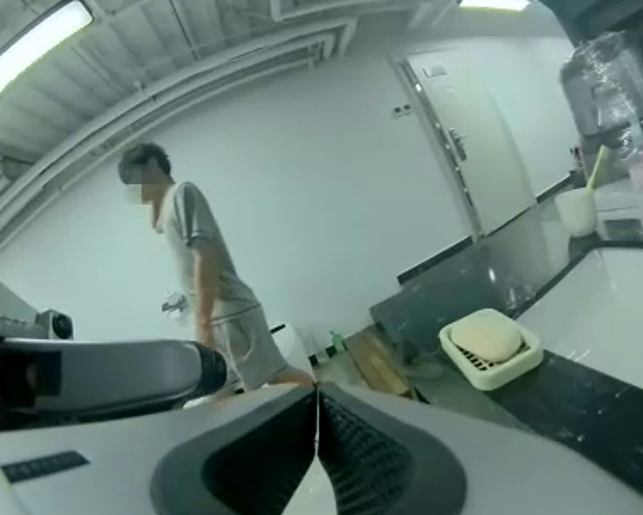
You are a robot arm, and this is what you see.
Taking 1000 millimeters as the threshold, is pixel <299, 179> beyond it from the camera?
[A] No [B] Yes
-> [B]
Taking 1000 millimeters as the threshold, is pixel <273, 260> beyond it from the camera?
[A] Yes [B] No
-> [A]
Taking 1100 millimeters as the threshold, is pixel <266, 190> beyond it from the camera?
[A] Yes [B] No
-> [A]
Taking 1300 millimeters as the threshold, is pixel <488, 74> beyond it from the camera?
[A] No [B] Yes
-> [B]
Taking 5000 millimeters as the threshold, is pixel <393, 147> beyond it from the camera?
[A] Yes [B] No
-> [B]
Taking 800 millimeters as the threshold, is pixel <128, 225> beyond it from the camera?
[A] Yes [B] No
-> [A]
